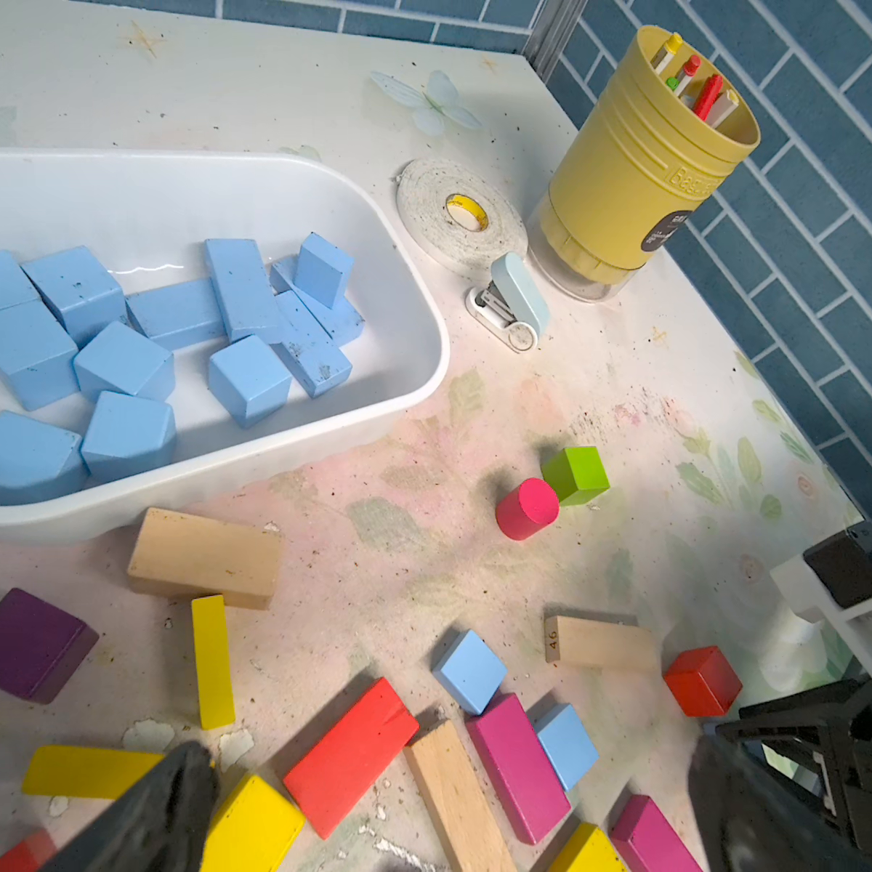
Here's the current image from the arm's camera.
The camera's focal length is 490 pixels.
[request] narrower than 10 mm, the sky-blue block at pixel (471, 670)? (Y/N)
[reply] N
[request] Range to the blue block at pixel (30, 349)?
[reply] 217 mm
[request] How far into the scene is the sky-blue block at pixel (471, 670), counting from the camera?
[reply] 260 mm
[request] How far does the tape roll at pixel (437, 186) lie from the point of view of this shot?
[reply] 428 mm
